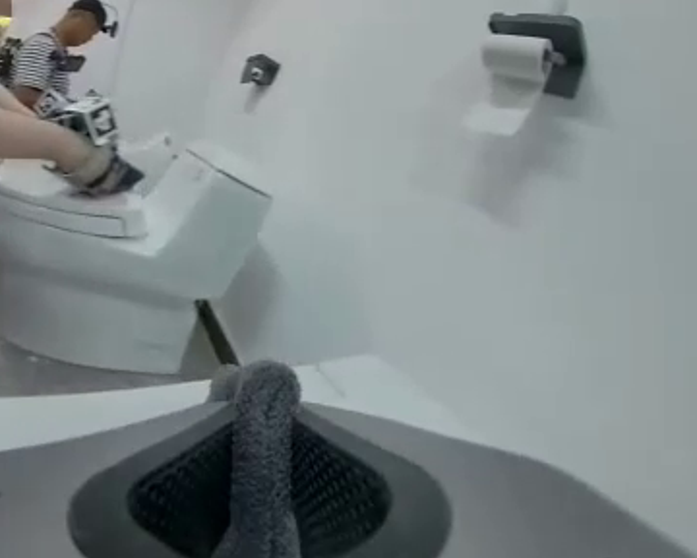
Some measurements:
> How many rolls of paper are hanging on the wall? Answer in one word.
One
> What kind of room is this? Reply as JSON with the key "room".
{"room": "bathroom"}
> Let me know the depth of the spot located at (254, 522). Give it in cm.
7.7
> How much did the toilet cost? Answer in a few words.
Can't tell from the photo.
